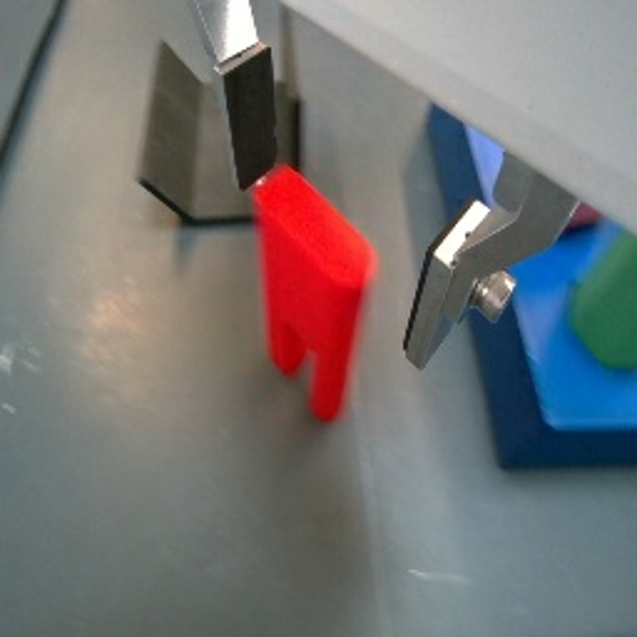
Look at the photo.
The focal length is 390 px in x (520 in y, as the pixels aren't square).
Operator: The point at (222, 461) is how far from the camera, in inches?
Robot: About 8.3 in.
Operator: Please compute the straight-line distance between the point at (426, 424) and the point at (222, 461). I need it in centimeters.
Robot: About 11.7 cm.
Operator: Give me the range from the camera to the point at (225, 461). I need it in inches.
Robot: About 8.3 in.
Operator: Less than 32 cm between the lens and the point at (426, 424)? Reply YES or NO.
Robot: YES.
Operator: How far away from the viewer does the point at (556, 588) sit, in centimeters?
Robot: About 19.2 cm.
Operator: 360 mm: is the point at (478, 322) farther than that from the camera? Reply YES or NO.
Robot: NO.
